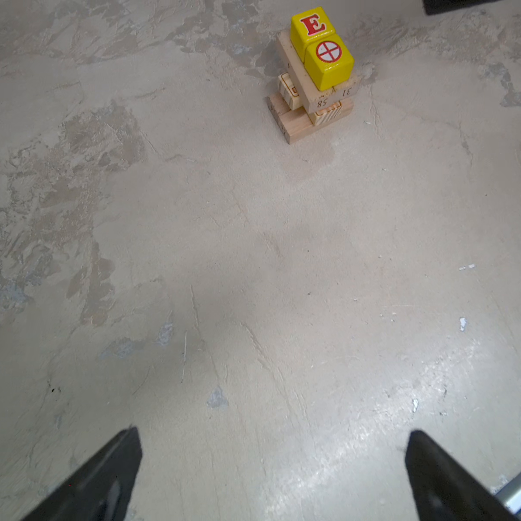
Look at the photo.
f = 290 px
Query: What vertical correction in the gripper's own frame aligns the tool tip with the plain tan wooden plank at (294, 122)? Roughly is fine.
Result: Up 6 centimeters.
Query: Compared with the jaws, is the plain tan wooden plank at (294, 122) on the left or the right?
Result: Right.
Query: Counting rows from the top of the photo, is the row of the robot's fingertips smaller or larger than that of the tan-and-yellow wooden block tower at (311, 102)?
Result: Larger.
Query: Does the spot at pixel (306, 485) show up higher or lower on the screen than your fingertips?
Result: Lower.
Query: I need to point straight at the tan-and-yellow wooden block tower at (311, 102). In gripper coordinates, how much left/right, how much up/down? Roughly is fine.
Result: Right 4 centimeters, then up 8 centimeters.
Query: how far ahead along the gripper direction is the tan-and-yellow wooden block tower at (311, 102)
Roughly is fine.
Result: 22 centimeters.
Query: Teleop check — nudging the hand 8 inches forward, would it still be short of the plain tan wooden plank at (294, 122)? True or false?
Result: True.
